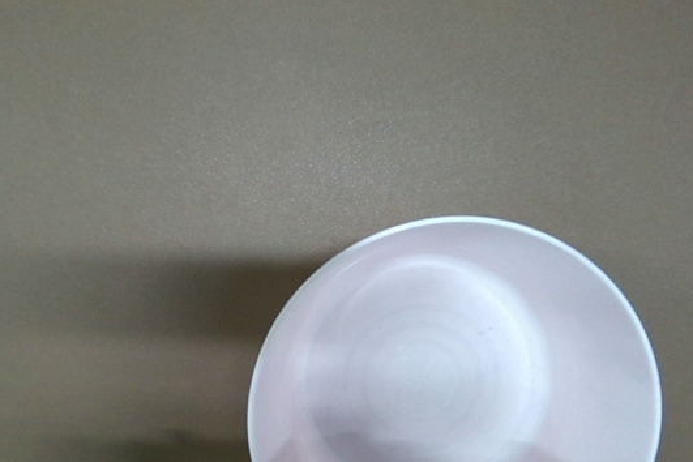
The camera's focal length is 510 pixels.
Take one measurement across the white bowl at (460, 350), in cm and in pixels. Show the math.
Physical span: about 12.5 cm
Edge pixels: (249, 434), (656, 371)
Span in the image = sqrt((656 - 249)^2 + (434 - 371)^2) = 412 px
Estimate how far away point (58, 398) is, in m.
0.188
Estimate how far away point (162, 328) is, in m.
0.184
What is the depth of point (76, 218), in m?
0.177
